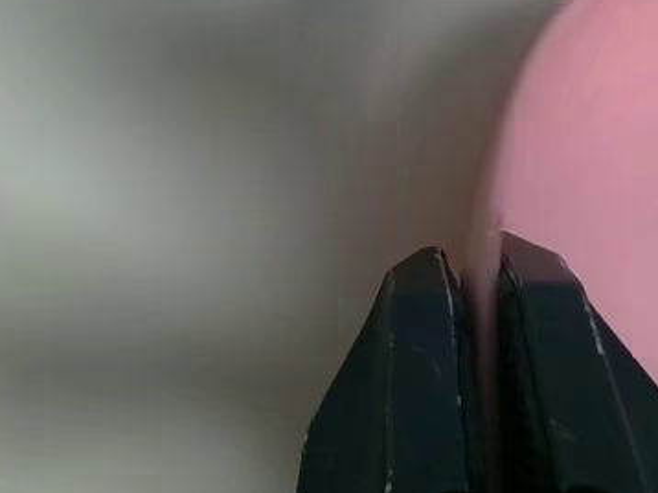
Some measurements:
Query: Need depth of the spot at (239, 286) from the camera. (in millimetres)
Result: 112 mm
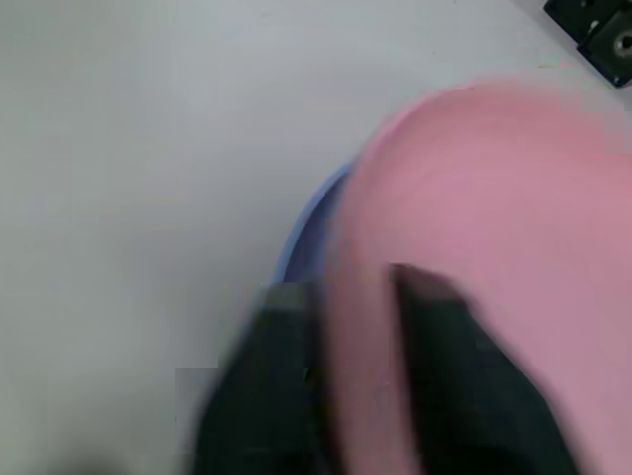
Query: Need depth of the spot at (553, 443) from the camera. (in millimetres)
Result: 64 mm
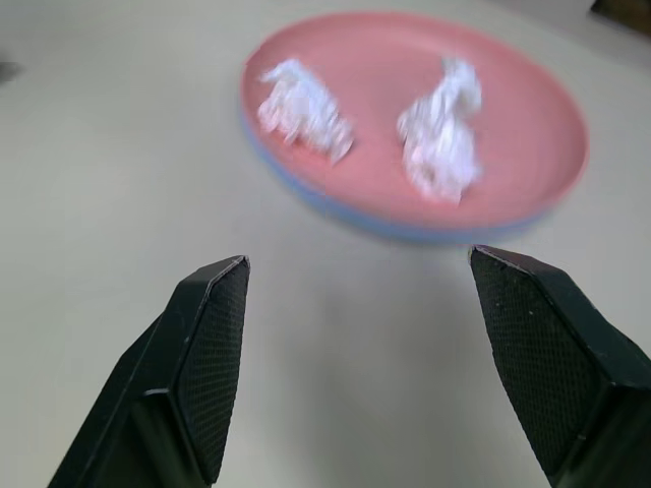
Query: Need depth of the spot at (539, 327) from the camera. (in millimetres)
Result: 70 mm
